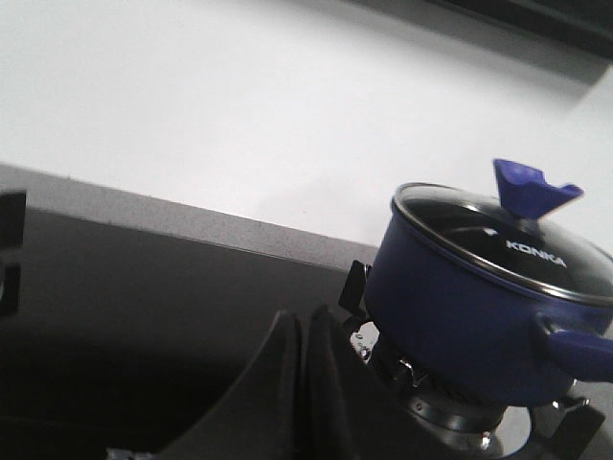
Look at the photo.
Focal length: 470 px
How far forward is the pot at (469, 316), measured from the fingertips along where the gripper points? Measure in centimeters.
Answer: Around 14.5 cm.
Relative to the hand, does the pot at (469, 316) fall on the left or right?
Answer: Right.
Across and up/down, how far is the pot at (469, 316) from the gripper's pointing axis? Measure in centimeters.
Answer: Right 10.0 cm and down 8.7 cm.
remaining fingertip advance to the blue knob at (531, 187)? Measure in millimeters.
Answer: Around 196 mm.
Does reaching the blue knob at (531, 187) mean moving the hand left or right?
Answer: Right.
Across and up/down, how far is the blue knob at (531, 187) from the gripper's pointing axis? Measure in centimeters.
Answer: Right 14.9 cm and down 2.2 cm.
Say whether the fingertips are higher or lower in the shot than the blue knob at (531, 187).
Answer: Lower.
